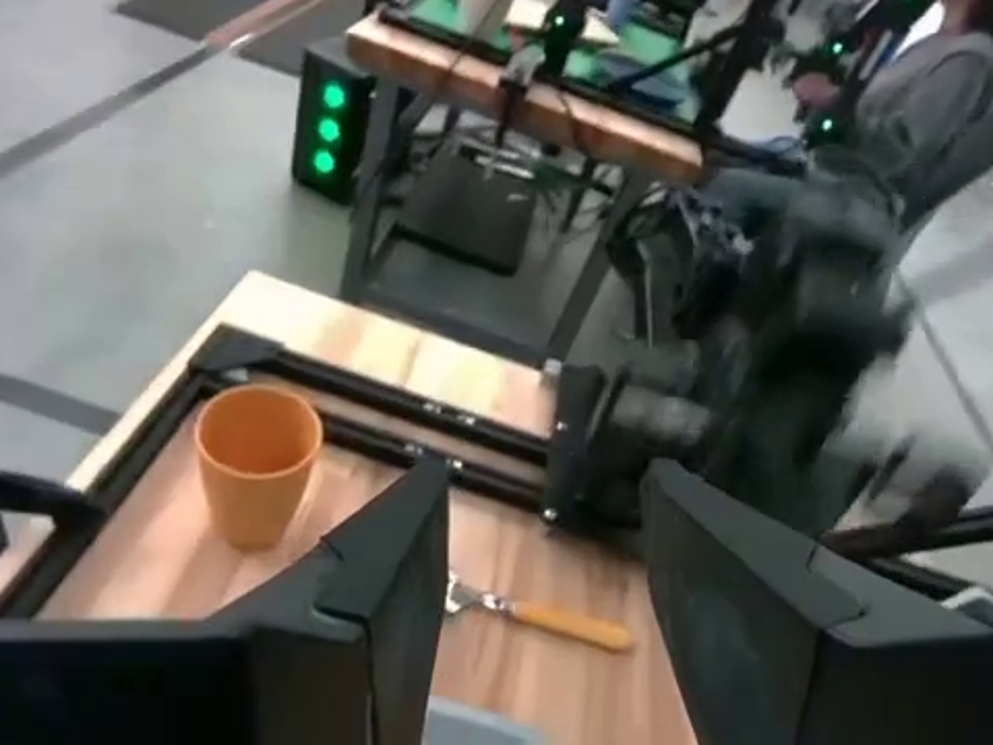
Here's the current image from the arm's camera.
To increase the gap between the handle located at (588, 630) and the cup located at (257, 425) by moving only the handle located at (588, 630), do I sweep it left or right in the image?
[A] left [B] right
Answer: [B] right
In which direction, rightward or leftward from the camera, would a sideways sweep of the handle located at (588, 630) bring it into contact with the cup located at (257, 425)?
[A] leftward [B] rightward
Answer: [A] leftward
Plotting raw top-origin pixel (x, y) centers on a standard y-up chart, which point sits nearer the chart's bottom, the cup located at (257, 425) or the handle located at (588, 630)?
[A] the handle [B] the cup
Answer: [B] the cup
